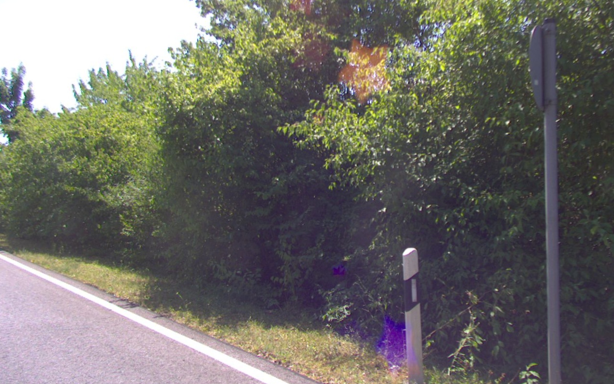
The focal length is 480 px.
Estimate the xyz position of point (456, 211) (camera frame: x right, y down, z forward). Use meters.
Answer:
(1.56, 0.20, 4.94)

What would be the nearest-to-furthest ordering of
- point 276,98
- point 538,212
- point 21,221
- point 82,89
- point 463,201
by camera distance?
point 538,212
point 463,201
point 276,98
point 21,221
point 82,89

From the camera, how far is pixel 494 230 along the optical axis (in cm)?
474

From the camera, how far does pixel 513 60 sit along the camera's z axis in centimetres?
442

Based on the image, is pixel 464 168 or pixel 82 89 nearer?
pixel 464 168

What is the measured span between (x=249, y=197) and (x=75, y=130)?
8.39 m

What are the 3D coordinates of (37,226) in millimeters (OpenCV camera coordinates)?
(-8007, 1003, 14656)

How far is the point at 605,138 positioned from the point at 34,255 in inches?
493

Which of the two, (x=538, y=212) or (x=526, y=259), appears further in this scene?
(x=526, y=259)

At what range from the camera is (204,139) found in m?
8.25

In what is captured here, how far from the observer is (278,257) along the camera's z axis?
829 centimetres

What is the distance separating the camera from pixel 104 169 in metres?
12.6

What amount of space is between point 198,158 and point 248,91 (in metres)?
1.95

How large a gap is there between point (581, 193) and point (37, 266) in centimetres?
1011

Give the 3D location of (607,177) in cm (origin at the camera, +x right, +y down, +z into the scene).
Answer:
(257, -12, 402)

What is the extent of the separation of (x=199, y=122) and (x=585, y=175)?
18.7 ft

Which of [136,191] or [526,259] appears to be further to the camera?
[136,191]

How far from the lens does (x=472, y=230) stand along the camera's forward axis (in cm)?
485

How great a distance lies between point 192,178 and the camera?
31.0ft

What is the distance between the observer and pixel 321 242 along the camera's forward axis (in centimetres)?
797

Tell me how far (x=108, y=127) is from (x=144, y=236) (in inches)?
182

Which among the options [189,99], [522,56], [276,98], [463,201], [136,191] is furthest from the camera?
[136,191]

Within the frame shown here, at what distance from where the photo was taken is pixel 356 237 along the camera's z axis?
23.6 ft
